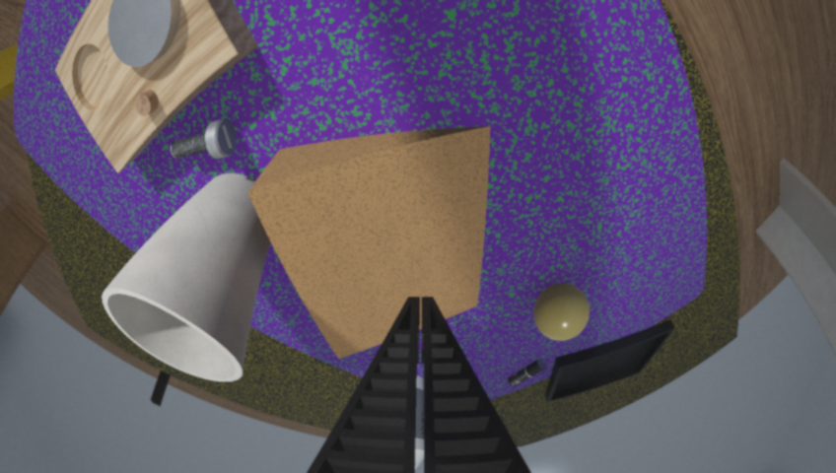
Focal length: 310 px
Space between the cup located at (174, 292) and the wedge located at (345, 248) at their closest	10 millimeters
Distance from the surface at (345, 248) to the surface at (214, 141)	83 millimeters
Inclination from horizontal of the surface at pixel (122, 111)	0°
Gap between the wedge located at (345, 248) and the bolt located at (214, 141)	23 millimeters
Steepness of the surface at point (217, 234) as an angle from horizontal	83°
